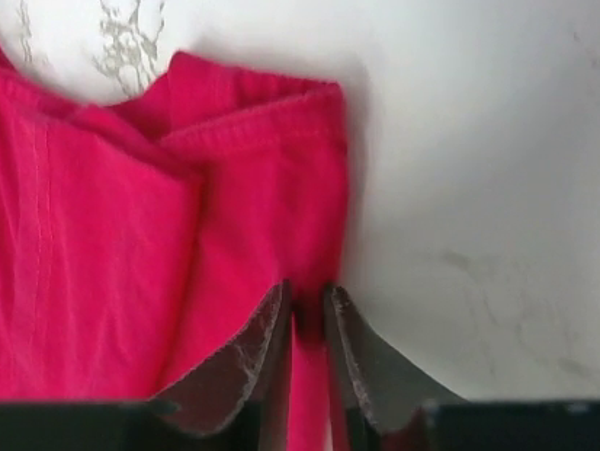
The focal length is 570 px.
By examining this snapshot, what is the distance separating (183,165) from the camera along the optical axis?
0.17 meters

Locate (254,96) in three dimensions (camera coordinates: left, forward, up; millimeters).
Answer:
(12, 157, 36)

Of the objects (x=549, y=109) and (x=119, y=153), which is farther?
(x=119, y=153)

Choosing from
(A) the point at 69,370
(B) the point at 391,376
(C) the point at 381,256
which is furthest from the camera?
(A) the point at 69,370

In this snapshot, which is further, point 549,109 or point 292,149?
point 292,149

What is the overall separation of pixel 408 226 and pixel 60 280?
0.14 m

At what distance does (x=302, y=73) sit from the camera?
152 millimetres

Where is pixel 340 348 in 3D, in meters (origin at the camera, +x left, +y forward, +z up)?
(-0.008, 0.111, -0.024)

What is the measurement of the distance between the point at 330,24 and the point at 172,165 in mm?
61

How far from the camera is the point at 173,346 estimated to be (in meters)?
0.18

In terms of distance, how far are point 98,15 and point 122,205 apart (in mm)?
74

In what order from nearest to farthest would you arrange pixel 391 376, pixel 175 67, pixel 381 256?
1. pixel 391 376
2. pixel 381 256
3. pixel 175 67

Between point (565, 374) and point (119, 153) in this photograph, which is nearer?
point (565, 374)

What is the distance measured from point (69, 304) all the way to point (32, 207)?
0.131 feet

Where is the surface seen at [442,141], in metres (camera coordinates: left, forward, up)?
(-0.033, 0.131, 0.019)

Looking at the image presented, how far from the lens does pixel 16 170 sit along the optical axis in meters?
0.22

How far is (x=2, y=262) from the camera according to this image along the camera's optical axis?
0.24 m

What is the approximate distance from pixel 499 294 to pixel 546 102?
43 millimetres

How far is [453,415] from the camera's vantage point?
0.04 meters

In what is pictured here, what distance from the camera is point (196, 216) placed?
0.545 feet

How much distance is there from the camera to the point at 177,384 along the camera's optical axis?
0.09 m

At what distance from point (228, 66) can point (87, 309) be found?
9.7 cm

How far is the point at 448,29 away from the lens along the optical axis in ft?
0.42
